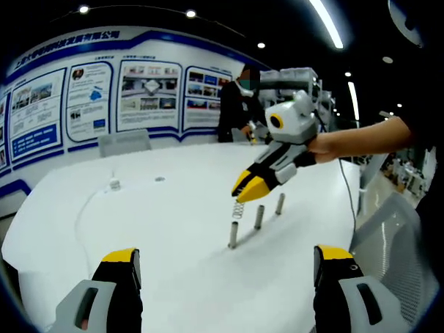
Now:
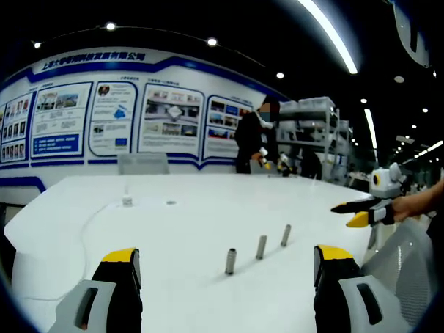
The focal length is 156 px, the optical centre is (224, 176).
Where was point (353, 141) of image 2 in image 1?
[335, 111]
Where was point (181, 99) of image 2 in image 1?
[158, 72]
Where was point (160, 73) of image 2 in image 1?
[135, 49]
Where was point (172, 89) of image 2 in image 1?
[149, 63]
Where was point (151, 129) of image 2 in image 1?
[128, 106]
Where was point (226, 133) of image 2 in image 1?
[206, 103]
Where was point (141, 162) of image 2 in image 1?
[122, 141]
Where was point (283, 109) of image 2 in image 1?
[263, 78]
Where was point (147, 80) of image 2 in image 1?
[122, 57]
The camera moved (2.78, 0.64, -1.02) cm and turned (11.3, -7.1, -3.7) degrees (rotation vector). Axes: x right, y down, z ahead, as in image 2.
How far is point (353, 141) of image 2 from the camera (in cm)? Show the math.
Same point in image 1: (335, 111)
Lens distortion: too large to triangulate
Depth ~ 340.6 cm
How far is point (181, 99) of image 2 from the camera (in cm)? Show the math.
Same point in image 1: (158, 72)
Lens distortion: too large to triangulate
Depth ~ 207.7 cm
